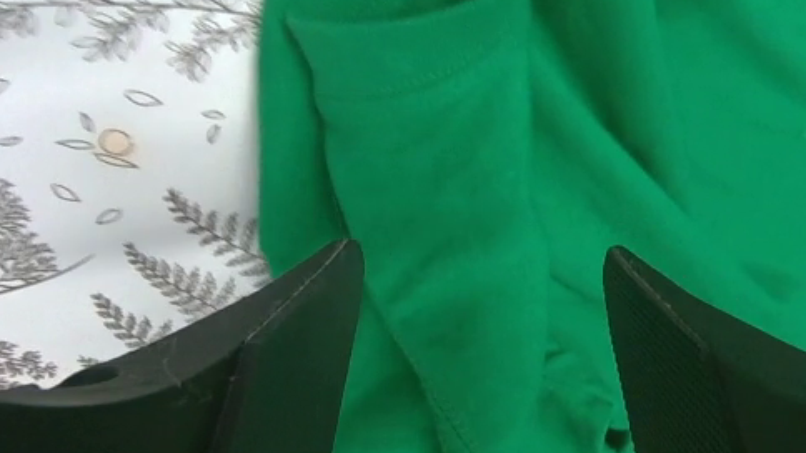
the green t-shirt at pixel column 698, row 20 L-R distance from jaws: 3 inches right.
